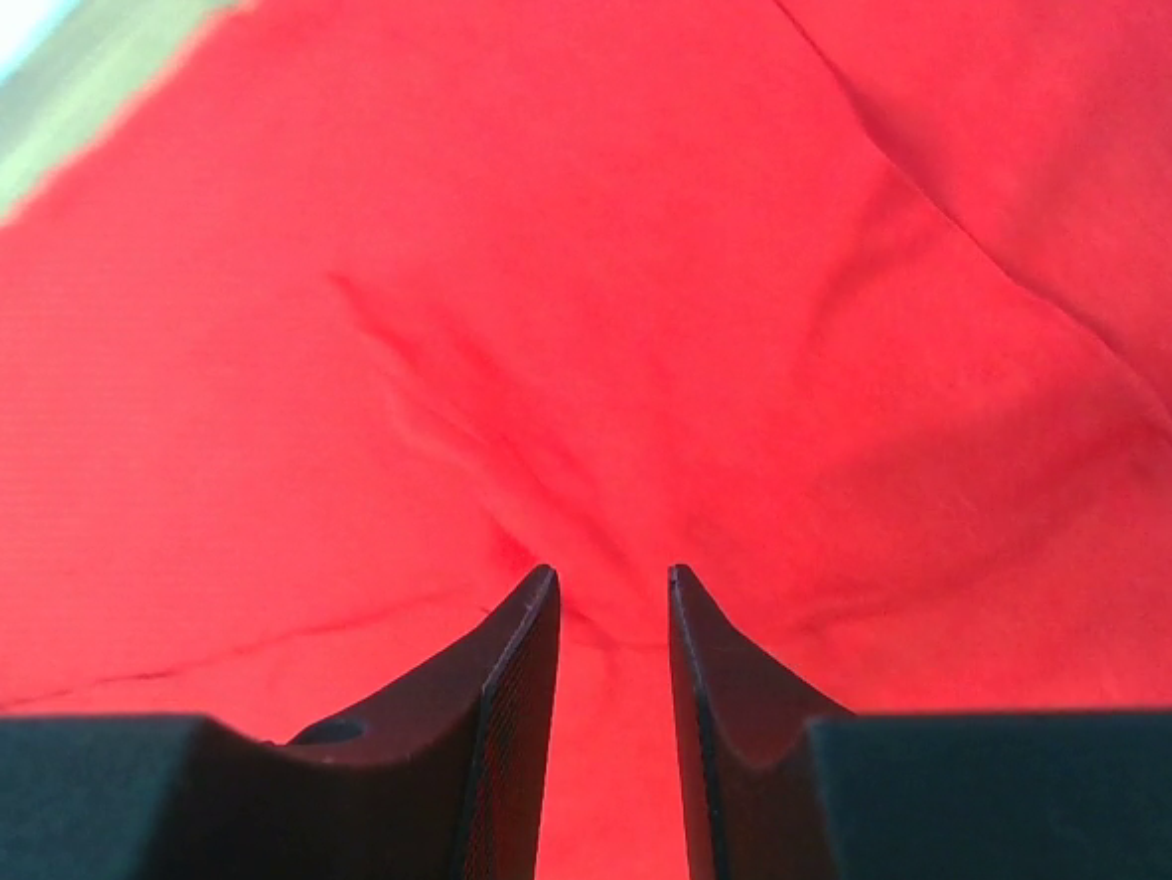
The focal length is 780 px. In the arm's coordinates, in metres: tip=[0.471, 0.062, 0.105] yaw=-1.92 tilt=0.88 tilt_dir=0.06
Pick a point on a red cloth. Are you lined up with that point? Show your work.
Red cloth: at (859, 308)
Where the gripper would land, going straight down: (749, 522)
Gap right in the picture ≈ 0.031 m
Gap up in the picture ≈ 0.060 m
Picture right, in the arm's axes = (cos(yaw), sin(yaw)) = (cos(-1.92), sin(-1.92)) = (-0.342, -0.940)
Picture up, in the arm's axes = (-sin(yaw), cos(yaw)) = (0.940, -0.342)
Move = gap right * picture right + gap up * picture up = 0.031 * (-0.342, -0.940) + 0.060 * (0.940, -0.342) = (0.046, -0.050) m
New position = tip + move = (0.471, 0.062) + (0.046, -0.050) = (0.517, 0.012) m
Distance to move = sqrt(0.046^2 + (-0.050)^2) = 0.068 m
Lined up (within 0.02 m)? 0.068 >= 0.02, so no
